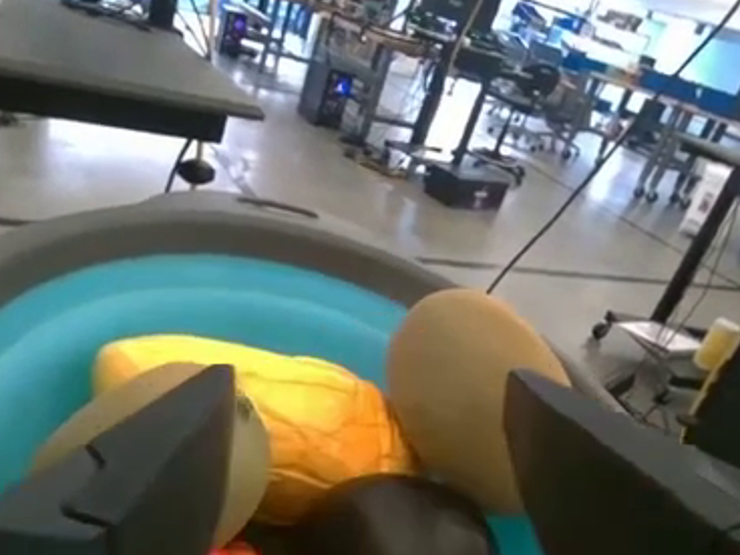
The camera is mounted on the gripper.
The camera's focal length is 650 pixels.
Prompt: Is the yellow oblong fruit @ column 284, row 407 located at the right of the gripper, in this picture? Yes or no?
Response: no

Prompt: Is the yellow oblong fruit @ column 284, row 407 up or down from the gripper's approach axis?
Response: down

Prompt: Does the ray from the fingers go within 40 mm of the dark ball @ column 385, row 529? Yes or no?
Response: no

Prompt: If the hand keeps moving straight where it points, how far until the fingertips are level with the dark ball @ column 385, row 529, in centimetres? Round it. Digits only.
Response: 4

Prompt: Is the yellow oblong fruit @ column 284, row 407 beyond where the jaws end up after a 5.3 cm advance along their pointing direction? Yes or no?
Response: yes

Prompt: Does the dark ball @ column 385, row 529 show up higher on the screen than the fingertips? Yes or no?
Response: no

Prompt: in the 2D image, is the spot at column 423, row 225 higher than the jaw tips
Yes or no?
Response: yes

